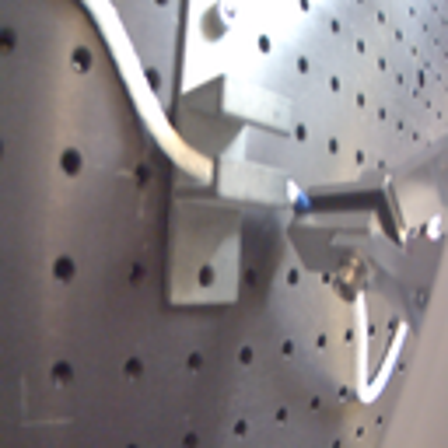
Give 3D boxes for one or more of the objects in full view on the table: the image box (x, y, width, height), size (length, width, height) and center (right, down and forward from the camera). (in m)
1. gray metal bracket: [168, 77, 122, 227], [0.053, 0.029, 0.029], [0.000, -0.005, 0.121] m

